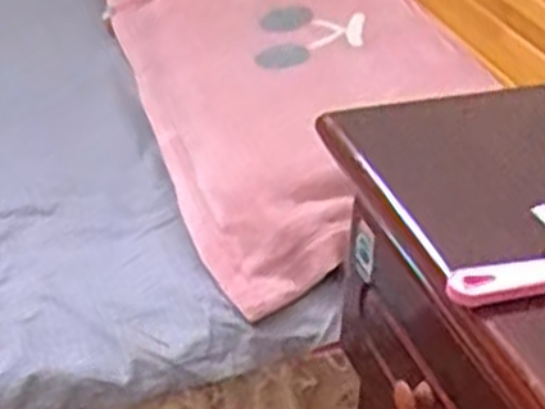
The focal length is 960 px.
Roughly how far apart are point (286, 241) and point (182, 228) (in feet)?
0.542

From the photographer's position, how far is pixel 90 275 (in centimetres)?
102.3

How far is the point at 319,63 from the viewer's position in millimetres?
1265

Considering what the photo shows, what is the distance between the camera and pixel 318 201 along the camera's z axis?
0.989m

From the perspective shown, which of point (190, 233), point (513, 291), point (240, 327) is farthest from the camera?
point (190, 233)

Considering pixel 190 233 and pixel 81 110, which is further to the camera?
pixel 81 110

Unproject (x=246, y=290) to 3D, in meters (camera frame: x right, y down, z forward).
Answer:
(-0.026, 0.087, 0.971)

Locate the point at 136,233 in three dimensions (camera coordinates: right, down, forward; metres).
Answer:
(-0.155, 0.034, 1.102)

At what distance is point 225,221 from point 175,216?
13.2cm

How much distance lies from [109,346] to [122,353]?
15 mm

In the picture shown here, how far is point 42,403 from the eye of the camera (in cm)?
88.9

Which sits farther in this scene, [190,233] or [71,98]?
[71,98]

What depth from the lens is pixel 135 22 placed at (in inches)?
58.35

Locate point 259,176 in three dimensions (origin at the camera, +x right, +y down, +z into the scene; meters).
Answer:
(-0.014, -0.030, 1.040)

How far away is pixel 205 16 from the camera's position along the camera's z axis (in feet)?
4.607

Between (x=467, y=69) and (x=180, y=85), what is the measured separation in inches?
15.18

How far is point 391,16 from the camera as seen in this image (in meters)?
1.437

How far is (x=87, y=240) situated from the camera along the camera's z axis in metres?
1.086

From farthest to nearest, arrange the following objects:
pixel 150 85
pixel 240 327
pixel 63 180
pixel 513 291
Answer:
pixel 150 85 → pixel 63 180 → pixel 240 327 → pixel 513 291

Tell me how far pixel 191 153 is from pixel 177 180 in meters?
0.040

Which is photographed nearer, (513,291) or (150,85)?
(513,291)

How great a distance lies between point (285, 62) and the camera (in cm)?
127.7

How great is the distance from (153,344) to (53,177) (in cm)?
34.2
